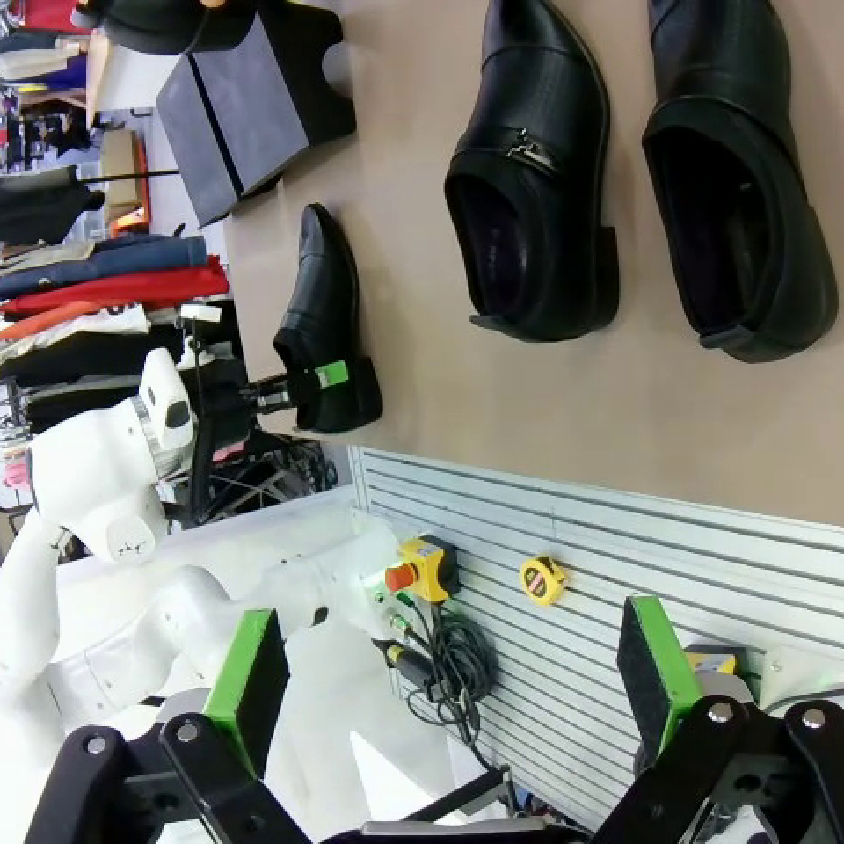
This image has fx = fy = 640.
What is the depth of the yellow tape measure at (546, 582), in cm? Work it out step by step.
Real size ≈ 5.7 cm
Endpoints: (525, 562), (558, 594)
Size in the image = √((558 − 525)² + (594 − 562)²) = 46 px
Distance = focal length × real size ÷ size in the image = 640 × 5.7 ÷ 46 = 79.3 cm
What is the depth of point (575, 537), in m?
0.73
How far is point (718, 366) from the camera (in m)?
0.38
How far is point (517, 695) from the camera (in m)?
0.90
